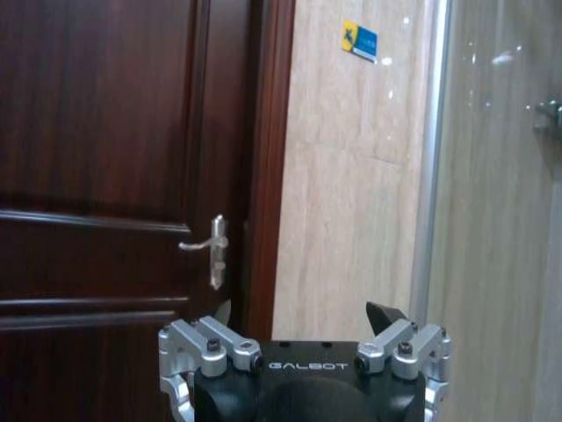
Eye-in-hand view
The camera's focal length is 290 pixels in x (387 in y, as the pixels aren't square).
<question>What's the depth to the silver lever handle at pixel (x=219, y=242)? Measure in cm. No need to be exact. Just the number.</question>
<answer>69</answer>
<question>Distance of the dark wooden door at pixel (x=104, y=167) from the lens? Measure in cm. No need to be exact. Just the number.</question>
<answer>63</answer>
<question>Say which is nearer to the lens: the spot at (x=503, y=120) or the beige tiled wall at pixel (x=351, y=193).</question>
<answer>beige tiled wall at pixel (x=351, y=193)</answer>
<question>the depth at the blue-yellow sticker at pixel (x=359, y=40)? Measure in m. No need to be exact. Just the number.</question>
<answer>0.80</answer>
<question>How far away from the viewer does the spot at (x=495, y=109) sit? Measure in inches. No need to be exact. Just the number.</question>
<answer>40</answer>
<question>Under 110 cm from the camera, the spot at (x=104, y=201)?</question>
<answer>yes</answer>
